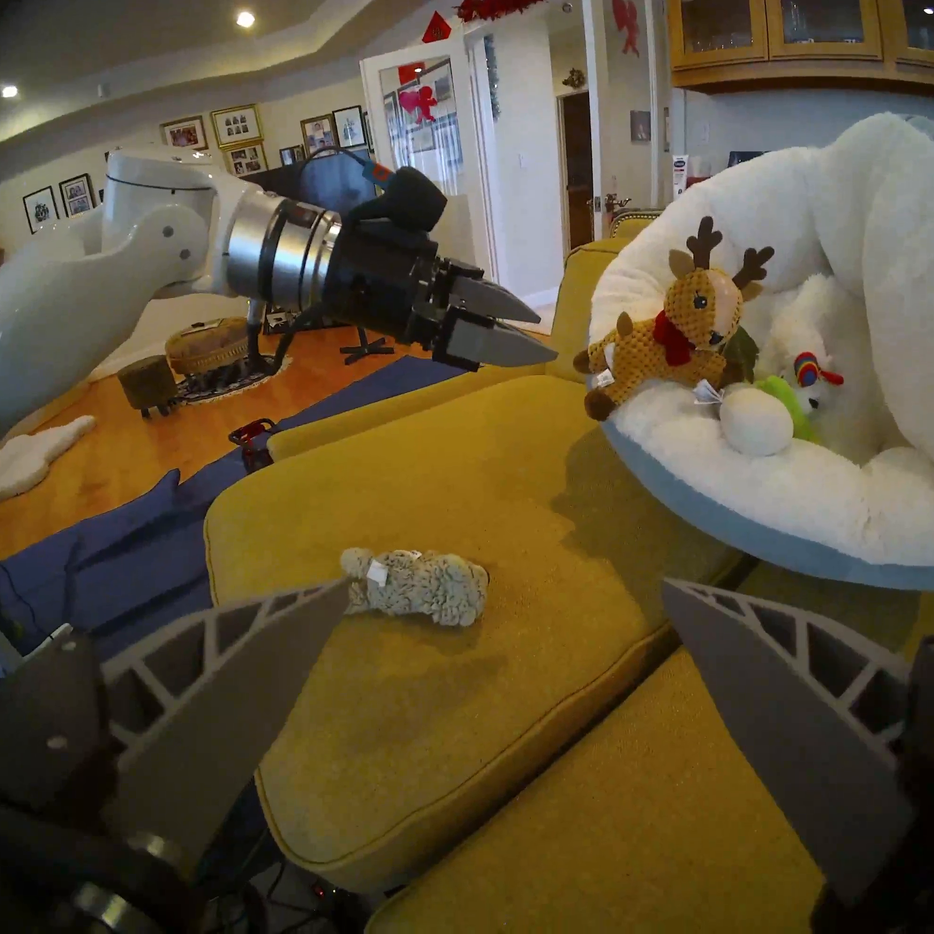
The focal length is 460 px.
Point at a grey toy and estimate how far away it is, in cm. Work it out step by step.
Location: (418, 587)
Endpoints: (408, 615), (417, 550)
Apparent span = √((417 - 408)² + (615 - 550)²) = 66 px
Real span ≈ 5.4 cm
Distance from the camera = focal length · real span / apparent span = 460 · 5.4 / 66 = 37.6 cm
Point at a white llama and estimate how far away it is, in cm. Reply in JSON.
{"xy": [814, 390], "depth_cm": 42.8}
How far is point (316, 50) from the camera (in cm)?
324.1
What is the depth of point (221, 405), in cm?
287.4
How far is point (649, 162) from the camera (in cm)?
200.7
